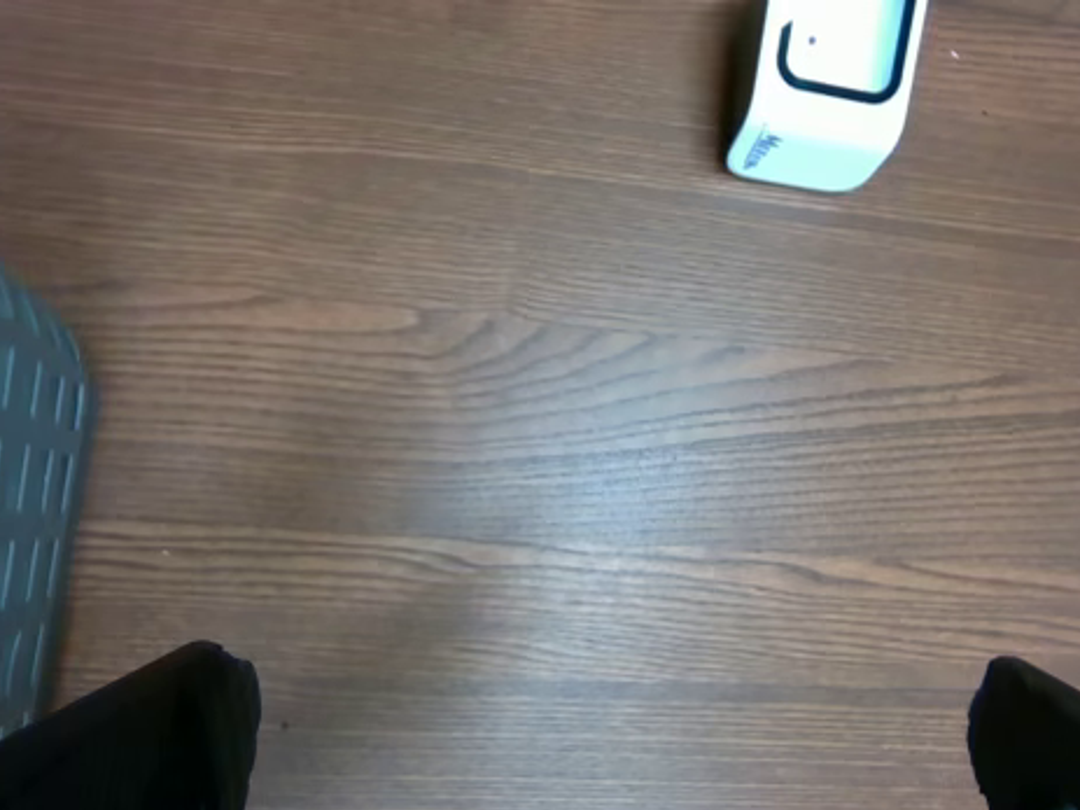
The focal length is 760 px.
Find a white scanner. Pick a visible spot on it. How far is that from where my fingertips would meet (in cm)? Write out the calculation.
Where the fingertips would meet: at (598, 691), depth ≈ 9.5 cm
White scanner: at (826, 73), depth ≈ 40.7 cm
Forward = object depth - fingertip depth = 40.7 - 9.5 = 31.2 cm
Right of the fingertips ≈ 12.0 cm
Down from the fingertips ≈ -22.3 cm
Total distance = √(forward² + right² + down²) = √(31.2² + 12.0² + (-22.3)²) = 40.2 cm
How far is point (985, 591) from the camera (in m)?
0.46
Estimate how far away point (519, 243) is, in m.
0.43
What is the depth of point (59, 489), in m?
0.34
